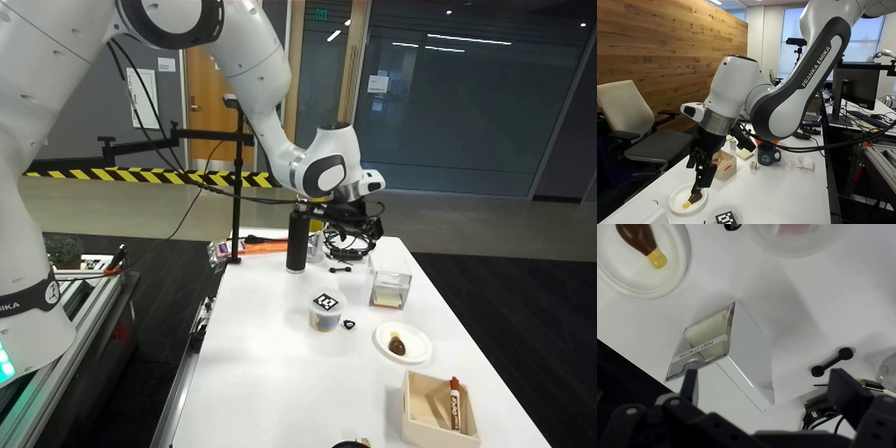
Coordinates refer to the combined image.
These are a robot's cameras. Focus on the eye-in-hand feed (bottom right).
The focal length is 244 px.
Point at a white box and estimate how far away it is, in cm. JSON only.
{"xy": [733, 370], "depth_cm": 31.7}
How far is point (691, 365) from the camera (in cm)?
33.7
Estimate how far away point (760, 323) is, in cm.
42.9
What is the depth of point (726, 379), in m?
0.330
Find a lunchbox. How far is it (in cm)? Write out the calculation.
Position in the image: (793, 244)
Edge pixels: (754, 241), (836, 241)
Apparent size = 836 - 754 = 82 px
Real size ≈ 9.5 cm
Depth = focal length · real size / apparent size = 244 · 9.5 / 82 = 28.3 cm
